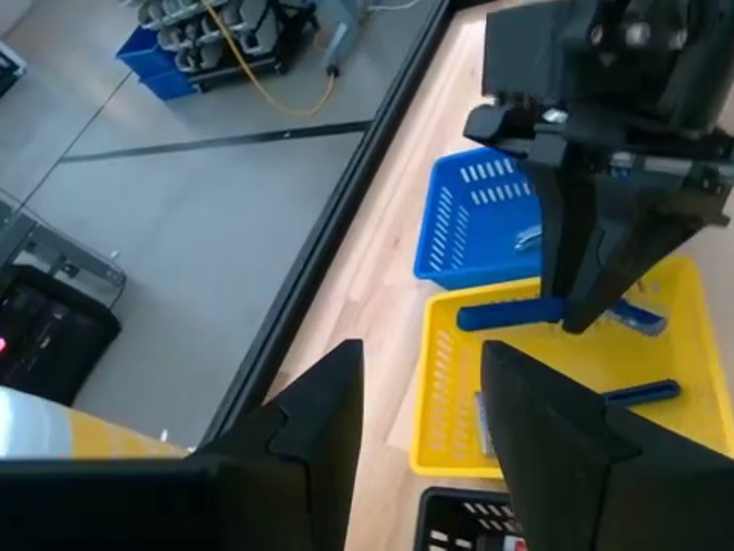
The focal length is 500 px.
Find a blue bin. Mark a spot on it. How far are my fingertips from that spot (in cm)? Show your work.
Where the fingertips would meet: pixel (426, 367), depth ≈ 11.0 cm
Blue bin: pixel (142, 55), depth ≈ 338.6 cm
Forward = object depth - fingertip depth = 338.6 - 11.0 = 327.6 cm
Right of the fingertips ≈ -164.5 cm
Down from the fingertips ≈ -156.7 cm
Total distance = √(forward² + right² + down²) = √(327.6² + (-164.5)² + (-156.7)²) = 398.7 cm
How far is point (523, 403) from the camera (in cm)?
8.1
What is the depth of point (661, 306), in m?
0.275
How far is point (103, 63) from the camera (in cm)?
431.0
